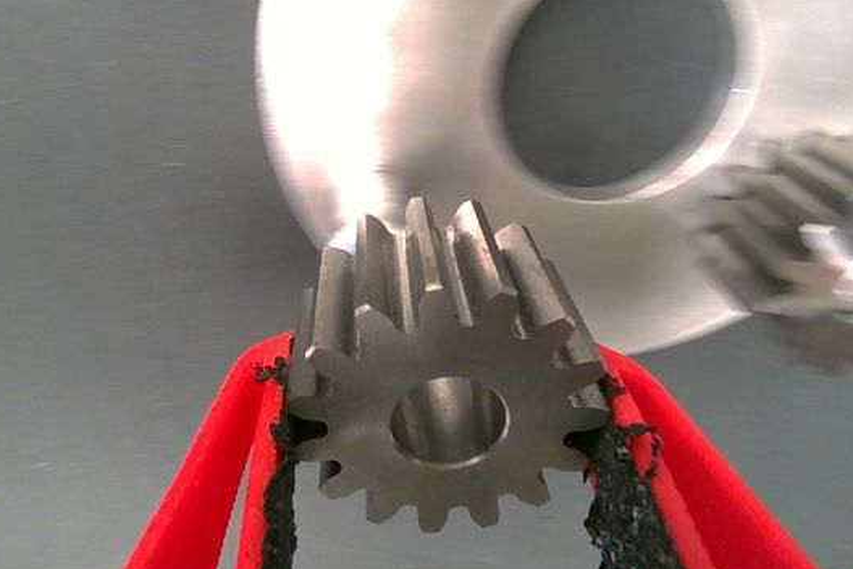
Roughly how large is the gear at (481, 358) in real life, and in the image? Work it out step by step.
Real size ≈ 3.9 cm
Opposite edges: (289, 381), (595, 345)
Size in pixels = √((595 - 289)² + (381 - 345)²) = 308 px
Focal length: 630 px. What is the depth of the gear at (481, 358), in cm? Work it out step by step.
Distance from the camera = focal length × real size / size in pixels = 630 × 3.9 / 308 = 8.0 cm
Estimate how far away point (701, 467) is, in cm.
7.0
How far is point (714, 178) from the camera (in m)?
0.135
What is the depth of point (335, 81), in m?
0.124
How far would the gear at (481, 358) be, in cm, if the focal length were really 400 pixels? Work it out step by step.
Distance from the camera = focal length × real size / size in pixels = 400 × 3.9 / 308 = 5.1 cm
